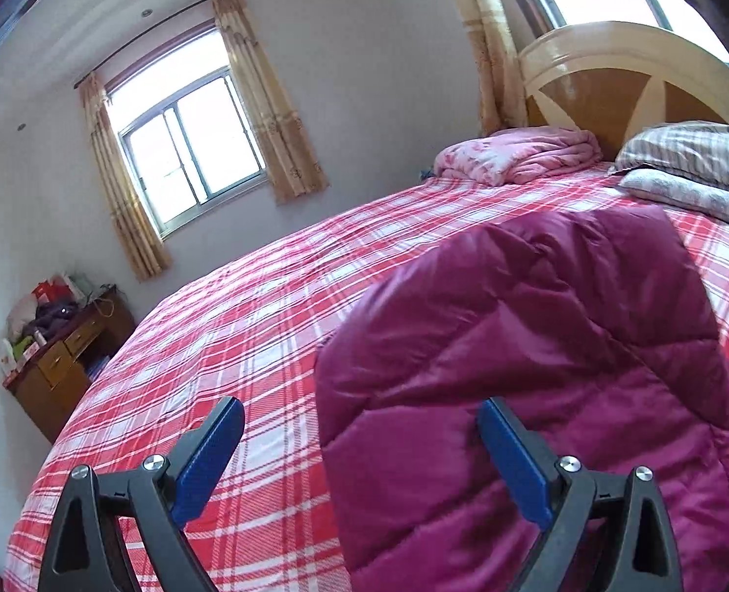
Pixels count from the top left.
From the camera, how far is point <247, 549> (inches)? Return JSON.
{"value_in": 6.0}

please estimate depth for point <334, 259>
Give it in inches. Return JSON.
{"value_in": 26.8}

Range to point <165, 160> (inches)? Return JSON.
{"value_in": 67.7}

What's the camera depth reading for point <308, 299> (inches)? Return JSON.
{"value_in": 20.5}

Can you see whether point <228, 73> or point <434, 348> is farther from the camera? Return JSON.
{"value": "point <228, 73>"}

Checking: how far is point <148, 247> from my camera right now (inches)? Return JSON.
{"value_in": 67.9}

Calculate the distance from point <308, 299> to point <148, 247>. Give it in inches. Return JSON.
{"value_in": 75.0}

